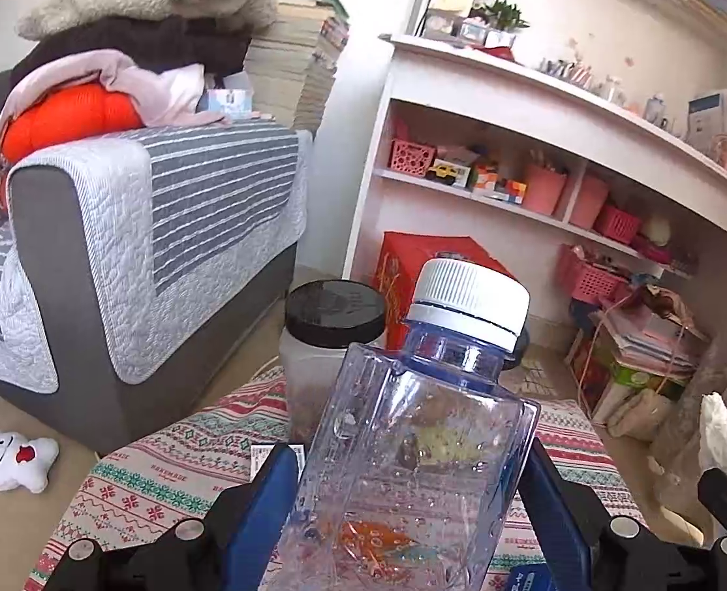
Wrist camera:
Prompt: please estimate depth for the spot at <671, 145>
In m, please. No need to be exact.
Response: 0.57 meters

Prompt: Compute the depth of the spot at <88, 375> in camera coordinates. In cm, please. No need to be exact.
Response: 46 centimeters

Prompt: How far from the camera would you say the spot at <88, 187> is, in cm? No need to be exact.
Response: 34 centimeters

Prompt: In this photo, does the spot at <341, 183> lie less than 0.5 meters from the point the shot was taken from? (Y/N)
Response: N

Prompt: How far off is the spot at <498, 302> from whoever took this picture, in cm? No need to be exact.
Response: 11 centimeters

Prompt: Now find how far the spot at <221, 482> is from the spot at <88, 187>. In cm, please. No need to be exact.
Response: 33 centimeters

